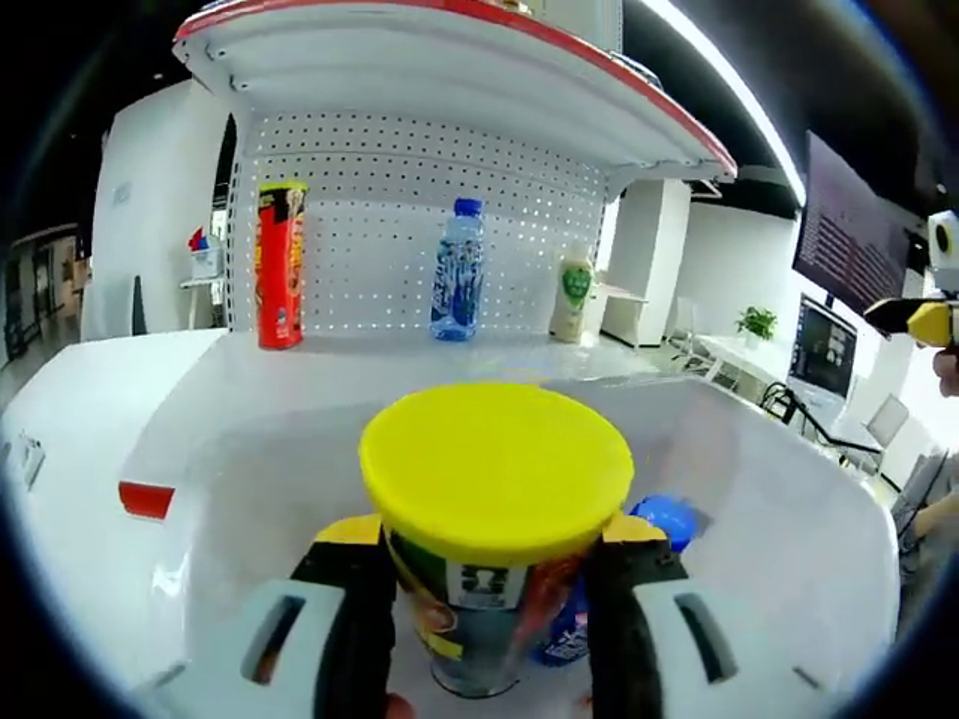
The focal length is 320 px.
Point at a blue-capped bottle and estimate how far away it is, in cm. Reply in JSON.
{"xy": [457, 283], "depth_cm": 42.8}
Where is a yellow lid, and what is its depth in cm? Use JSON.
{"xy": [501, 475], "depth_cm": 6.8}
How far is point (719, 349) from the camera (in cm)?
170.8
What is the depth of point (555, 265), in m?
0.590
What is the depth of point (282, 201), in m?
0.277
